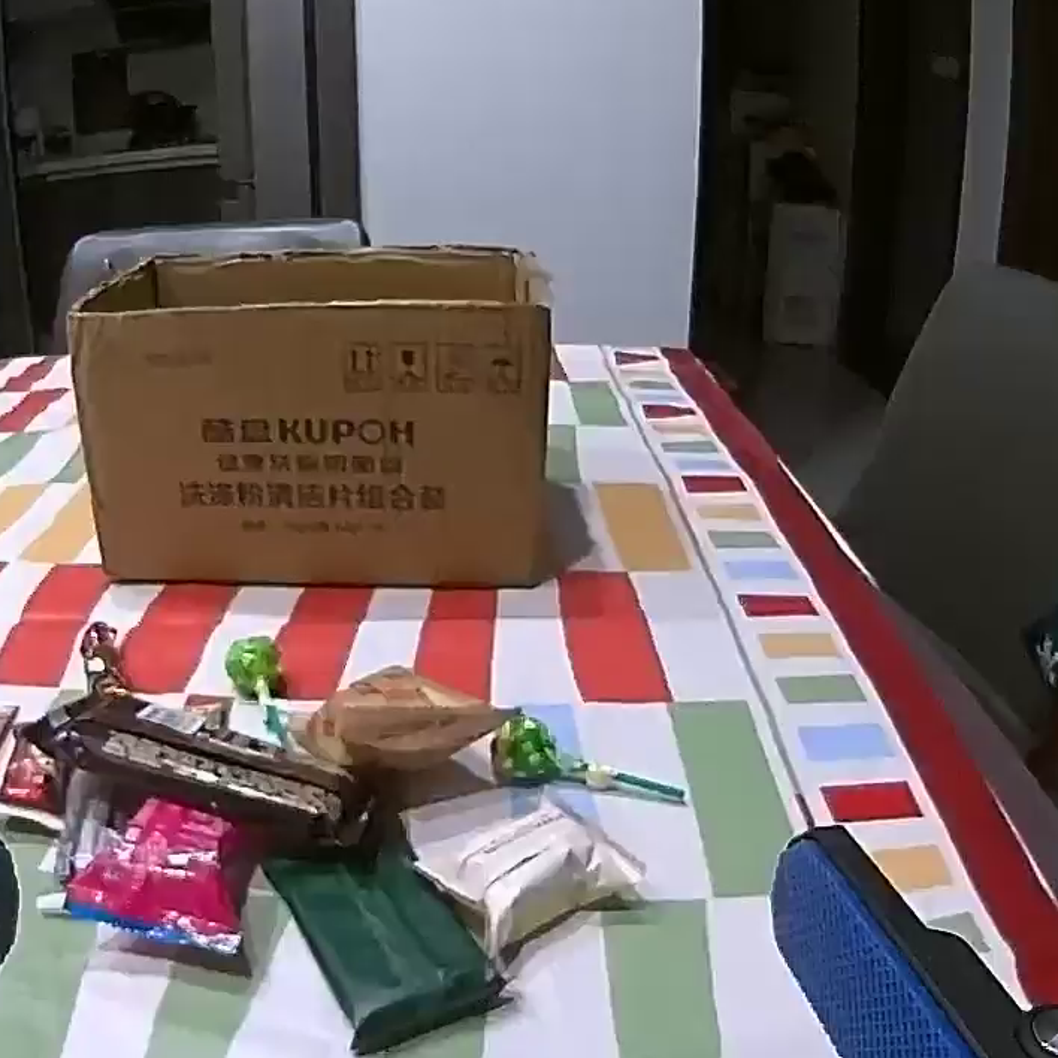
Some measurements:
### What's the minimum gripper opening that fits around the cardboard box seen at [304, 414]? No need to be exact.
~0.23 meters

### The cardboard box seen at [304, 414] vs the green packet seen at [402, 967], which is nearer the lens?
the green packet

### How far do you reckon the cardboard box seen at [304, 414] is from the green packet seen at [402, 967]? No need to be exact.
~0.26 meters

